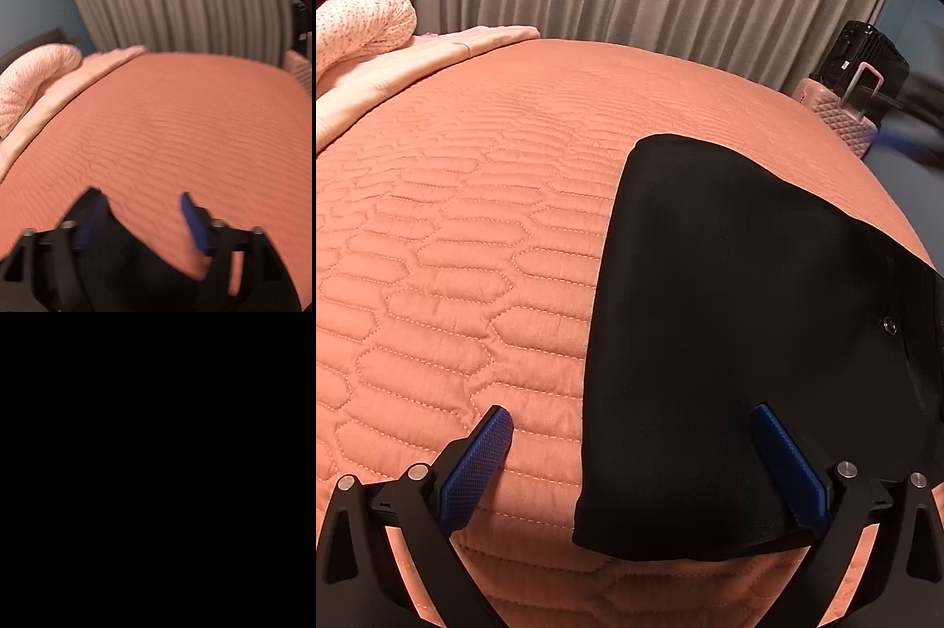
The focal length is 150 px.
Report the depth value at the pink dotted pillow seen at (30,84).
A) 42.1 inches
B) 19.9 inches
=> B
Please report the distance between the lens and the surface at (146,210).
A) 38.9 inches
B) 4.4 inches
C) 9.2 inches
D) 18.9 inches
=> C
Give the depth of the surface at (182,68) relative to the camera.
A) 92.4 inches
B) 45.8 inches
C) 22.7 inches
=> C
Tell me if the surface at (110,73) is farther away than the surface at (102,123).
A) No
B) Yes
=> B
